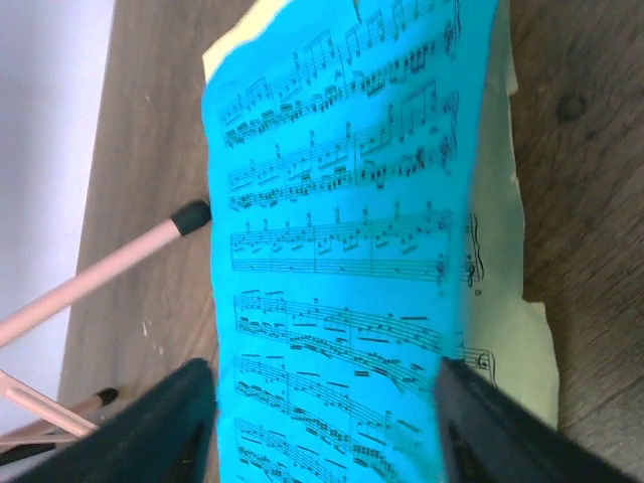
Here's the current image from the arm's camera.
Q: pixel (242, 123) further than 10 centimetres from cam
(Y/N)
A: Y.
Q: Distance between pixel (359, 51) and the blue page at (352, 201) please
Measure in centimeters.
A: 6.2 centimetres.
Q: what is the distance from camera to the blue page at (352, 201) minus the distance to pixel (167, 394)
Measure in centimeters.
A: 9.4 centimetres.
